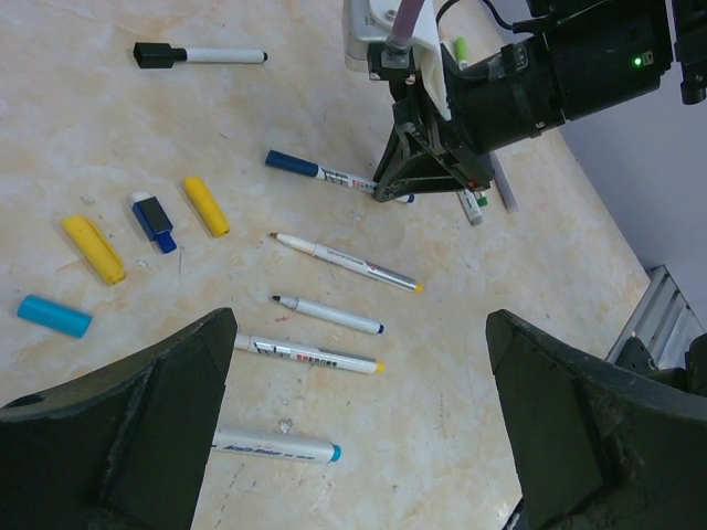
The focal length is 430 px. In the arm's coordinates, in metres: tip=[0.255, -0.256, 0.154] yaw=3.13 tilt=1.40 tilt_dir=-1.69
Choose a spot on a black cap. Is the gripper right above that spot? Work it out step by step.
Black cap: pixel (155, 55)
Where the gripper would land: (241, 395)
Error right in the picture ≈ -0.098 m
Error up in the picture ≈ 0.212 m
Picture right, in the arm's axes = (cos(yaw), sin(yaw)) = (cos(3.13), sin(3.13)) = (-1.000, 0.012)
Picture up, in the arm's axes = (-sin(yaw), cos(yaw)) = (-0.012, -1.000)
Move = error right × picture right + error up × picture up = -0.098 × (-1.000, 0.012) + 0.212 × (-0.012, -1.000) = (0.095, -0.213) m
Goal = tip + move = (0.255, -0.256) + (0.095, -0.213) = (0.350, -0.469) m
Distance to move = √(0.095² + (-0.213)²) = 0.233 m
Lined up (within 0.02 m)? 0.233 ≥ 0.02, so no
